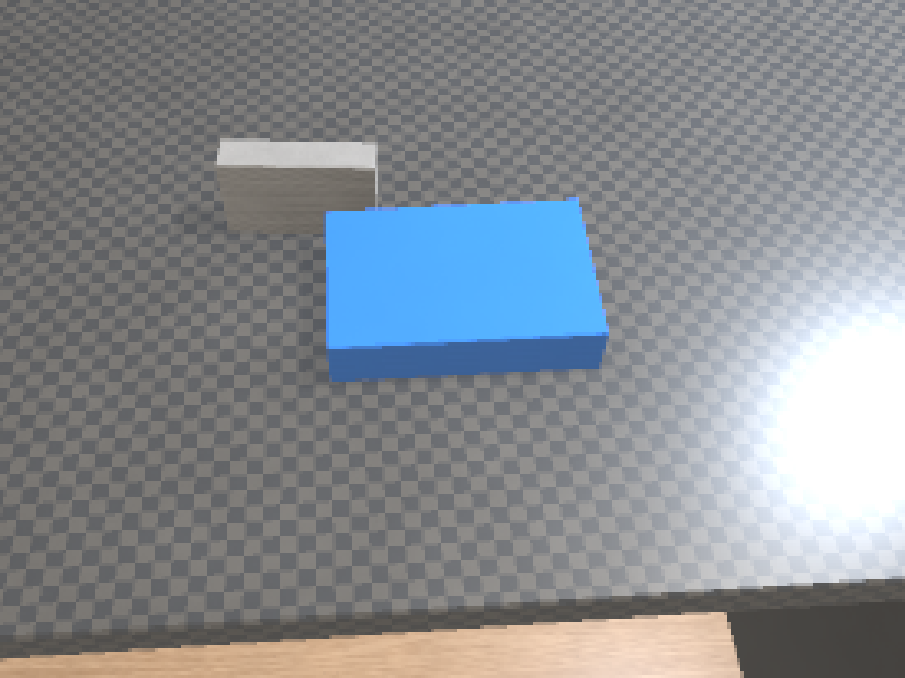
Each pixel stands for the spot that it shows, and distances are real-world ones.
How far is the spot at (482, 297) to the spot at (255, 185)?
158 millimetres
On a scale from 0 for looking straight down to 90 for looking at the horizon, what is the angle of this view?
35 degrees
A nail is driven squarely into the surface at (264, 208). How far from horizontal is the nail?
0 degrees
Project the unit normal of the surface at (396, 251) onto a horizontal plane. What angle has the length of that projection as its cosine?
90 degrees
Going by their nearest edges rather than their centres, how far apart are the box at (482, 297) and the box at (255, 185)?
8 millimetres
